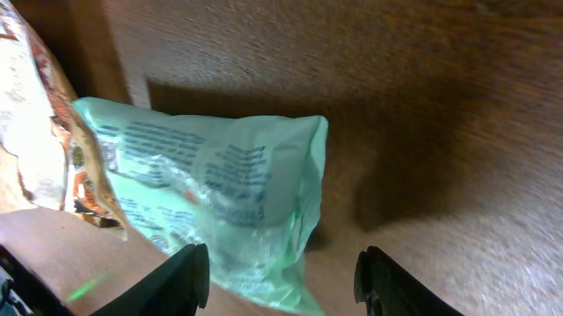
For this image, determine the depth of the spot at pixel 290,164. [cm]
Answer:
approximately 8.4 centimetres
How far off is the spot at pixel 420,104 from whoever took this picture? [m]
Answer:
approximately 0.080 metres
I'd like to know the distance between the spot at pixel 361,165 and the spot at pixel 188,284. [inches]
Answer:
approximately 2.5 inches
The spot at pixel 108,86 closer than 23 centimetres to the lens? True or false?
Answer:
true
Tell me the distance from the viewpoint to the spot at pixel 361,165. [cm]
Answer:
approximately 9.6 centimetres
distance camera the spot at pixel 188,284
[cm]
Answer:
approximately 7.9 centimetres
